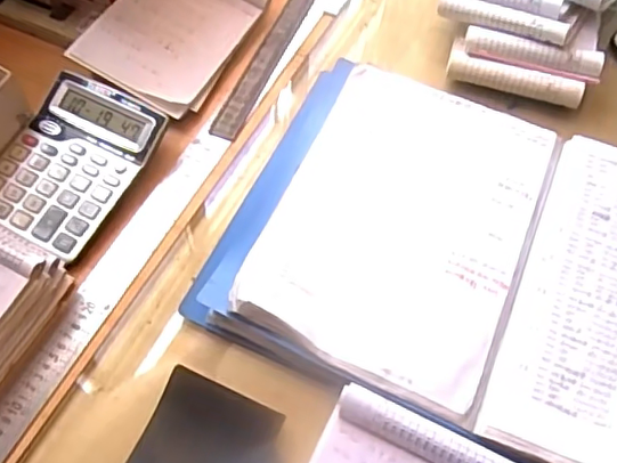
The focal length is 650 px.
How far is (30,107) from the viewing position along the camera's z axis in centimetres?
63.8

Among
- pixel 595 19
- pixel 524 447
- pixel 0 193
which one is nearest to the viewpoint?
pixel 524 447

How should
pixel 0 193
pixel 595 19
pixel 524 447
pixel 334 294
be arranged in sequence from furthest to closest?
pixel 595 19
pixel 0 193
pixel 334 294
pixel 524 447

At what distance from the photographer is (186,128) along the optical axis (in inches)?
26.00

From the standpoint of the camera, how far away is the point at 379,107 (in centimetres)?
65.1

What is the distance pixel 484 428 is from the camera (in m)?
0.500

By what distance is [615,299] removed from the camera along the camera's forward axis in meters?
0.553

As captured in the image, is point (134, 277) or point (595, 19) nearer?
point (134, 277)

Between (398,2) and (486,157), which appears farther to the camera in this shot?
(398,2)

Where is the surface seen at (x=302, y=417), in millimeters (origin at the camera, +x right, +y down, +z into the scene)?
(-5, 144, 510)

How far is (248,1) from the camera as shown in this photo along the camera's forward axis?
0.722 meters

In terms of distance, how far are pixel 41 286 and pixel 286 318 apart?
0.204 meters

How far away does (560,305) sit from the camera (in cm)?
54.9

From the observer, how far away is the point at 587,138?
24.73 inches

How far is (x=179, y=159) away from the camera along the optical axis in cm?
64.8

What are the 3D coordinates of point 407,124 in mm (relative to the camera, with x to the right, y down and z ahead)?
(98, -106, 646)

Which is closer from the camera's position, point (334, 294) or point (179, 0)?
point (334, 294)

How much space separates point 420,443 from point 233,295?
0.180m

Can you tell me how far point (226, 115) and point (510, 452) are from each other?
1.340 ft

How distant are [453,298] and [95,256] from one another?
318 mm

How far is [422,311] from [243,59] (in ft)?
1.137

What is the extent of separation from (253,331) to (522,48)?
39.4 centimetres

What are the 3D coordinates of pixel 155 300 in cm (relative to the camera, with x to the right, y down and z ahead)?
(-13.5, 6.1, 57.4)
